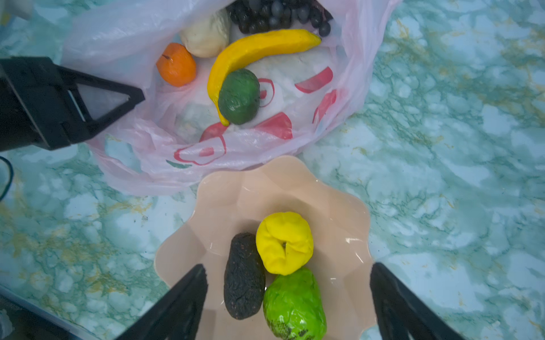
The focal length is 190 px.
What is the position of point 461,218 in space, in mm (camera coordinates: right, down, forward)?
(248, 71, 272)

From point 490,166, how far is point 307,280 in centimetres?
30.8

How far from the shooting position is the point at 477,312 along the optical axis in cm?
25.7

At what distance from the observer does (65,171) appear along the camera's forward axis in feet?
0.95

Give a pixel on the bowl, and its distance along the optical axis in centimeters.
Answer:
(339, 206), 22.4 centimeters

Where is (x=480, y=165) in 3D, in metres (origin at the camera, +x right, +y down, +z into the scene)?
(0.284, 0.001, 0.281)

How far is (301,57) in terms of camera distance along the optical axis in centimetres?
30.6

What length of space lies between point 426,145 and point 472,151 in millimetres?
68

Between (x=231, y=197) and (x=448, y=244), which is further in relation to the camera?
(x=448, y=244)

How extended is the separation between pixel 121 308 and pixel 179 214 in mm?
141

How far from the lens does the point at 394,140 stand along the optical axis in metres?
0.29

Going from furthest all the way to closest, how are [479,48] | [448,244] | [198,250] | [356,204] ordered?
[479,48] → [448,244] → [198,250] → [356,204]

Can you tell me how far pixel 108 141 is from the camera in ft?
0.97

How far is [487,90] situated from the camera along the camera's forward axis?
294 millimetres

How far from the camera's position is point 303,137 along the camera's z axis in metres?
0.22

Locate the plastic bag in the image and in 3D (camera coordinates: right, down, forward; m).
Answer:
[123, 35], at (-0.161, -0.119, 0.187)

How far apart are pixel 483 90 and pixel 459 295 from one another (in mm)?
287

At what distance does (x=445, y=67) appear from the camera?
0.984ft
